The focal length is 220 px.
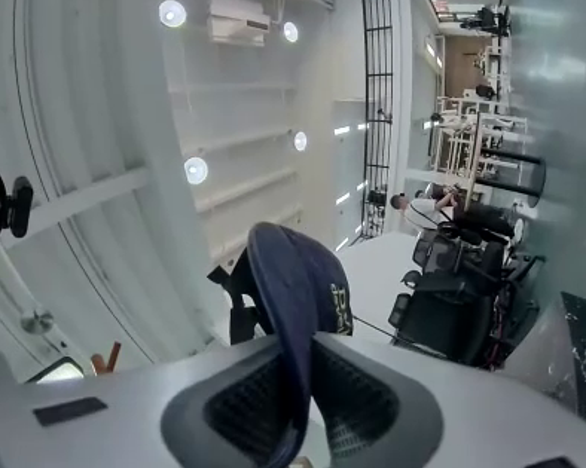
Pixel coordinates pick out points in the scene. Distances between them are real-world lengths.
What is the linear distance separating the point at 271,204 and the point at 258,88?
3479mm

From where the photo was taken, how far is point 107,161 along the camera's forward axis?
1.225 meters

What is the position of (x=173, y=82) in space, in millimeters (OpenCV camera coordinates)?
(-2463, -3039, 3716)

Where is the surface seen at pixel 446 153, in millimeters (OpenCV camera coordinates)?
(4520, -2350, 5533)

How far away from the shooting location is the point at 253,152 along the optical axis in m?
6.066

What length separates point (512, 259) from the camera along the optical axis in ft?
6.651

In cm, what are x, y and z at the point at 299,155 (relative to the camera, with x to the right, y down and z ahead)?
(20.9, -261.5, 716.0)

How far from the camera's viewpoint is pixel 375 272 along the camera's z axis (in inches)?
143.03

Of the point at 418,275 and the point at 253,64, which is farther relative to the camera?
the point at 253,64

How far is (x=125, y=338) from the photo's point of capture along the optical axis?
160.7cm

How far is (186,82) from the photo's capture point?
3.907 metres

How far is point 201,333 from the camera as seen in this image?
2.268 m

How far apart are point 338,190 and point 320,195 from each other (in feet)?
2.135

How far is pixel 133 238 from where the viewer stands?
1513 mm

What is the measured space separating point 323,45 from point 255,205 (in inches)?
205.57

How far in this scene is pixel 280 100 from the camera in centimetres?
593.0

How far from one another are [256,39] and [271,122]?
2.272 meters

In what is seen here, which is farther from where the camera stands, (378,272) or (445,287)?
(378,272)

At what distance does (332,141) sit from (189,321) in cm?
610.7

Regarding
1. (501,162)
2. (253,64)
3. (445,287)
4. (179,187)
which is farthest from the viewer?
(253,64)

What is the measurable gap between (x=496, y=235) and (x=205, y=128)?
5724 millimetres

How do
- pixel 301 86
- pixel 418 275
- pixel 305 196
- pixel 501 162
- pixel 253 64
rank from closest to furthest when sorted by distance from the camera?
pixel 418 275 < pixel 501 162 < pixel 253 64 < pixel 301 86 < pixel 305 196

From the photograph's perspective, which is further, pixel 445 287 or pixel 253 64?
pixel 253 64
